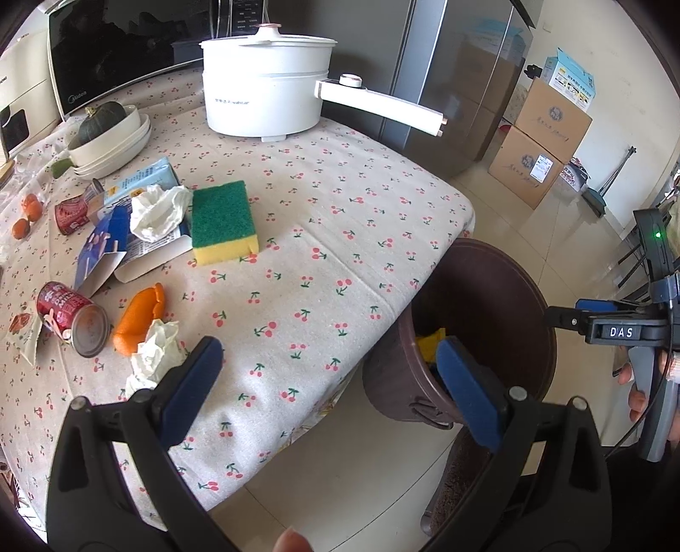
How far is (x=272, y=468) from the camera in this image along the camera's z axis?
1.183 feet

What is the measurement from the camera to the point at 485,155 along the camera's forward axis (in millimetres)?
1215

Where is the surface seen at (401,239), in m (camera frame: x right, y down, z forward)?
(0.081, -0.031, 0.281)

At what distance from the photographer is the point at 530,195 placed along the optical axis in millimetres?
973

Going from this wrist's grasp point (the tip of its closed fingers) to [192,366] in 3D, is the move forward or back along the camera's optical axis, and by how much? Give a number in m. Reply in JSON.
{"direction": "back", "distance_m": 0.049}

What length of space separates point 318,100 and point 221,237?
12.43 inches

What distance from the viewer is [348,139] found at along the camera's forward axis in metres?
0.422

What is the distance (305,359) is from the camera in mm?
188

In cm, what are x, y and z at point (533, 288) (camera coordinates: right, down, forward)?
(31.4, 3.3, 31.0)

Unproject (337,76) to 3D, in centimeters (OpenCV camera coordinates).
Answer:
(2.1, -47.3, 52.4)

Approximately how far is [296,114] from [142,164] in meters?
0.268

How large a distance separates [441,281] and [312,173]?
10.56 inches

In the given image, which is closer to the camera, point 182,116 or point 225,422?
point 225,422

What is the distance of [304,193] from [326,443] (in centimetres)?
42.9

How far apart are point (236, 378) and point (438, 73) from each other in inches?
23.46

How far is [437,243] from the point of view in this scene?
28.5cm

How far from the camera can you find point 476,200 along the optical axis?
906mm

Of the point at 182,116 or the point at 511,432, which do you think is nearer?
the point at 511,432

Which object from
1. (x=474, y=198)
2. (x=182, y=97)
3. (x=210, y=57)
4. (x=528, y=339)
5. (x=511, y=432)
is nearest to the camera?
(x=511, y=432)

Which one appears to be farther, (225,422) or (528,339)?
(528,339)

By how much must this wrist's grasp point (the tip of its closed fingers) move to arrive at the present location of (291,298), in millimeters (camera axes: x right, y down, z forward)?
(-31, -9, 87)

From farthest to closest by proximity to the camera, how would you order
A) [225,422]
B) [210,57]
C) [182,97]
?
[182,97], [210,57], [225,422]

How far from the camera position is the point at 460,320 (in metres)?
0.448

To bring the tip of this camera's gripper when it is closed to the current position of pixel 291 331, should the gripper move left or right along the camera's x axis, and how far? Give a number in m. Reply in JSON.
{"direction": "left", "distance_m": 0.029}

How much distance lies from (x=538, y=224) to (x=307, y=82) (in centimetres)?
119.1

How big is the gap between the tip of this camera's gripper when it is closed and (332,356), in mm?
70

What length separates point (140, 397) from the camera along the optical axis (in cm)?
6.1
